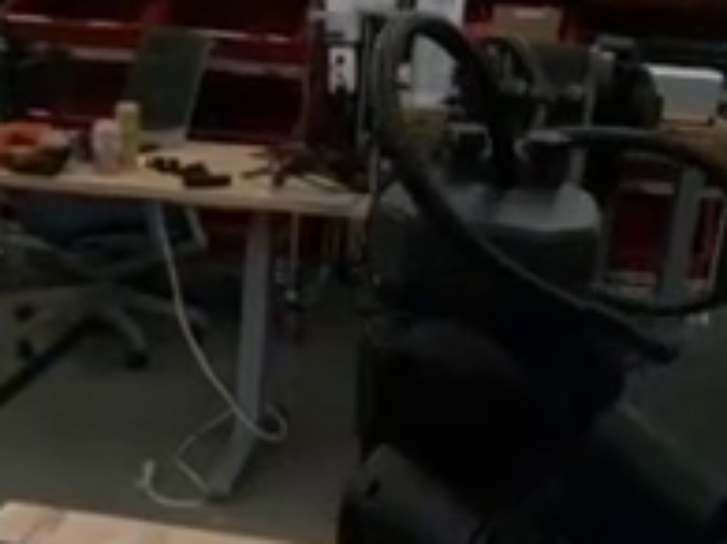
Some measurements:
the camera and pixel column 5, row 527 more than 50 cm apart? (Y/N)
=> Y
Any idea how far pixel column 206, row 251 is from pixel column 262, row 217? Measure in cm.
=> ~84.7 cm
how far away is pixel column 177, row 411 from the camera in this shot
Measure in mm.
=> ~3583 mm
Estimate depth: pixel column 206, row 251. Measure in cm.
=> ~390.2 cm
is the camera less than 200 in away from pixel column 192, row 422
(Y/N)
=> Y
